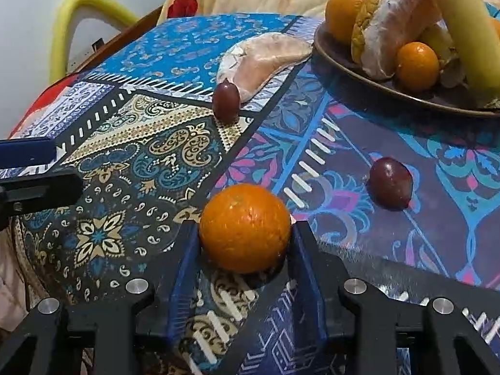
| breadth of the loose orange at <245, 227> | 3.5 cm. |
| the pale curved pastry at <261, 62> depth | 22.8 cm. |
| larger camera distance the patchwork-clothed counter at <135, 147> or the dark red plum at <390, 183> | The patchwork-clothed counter. |
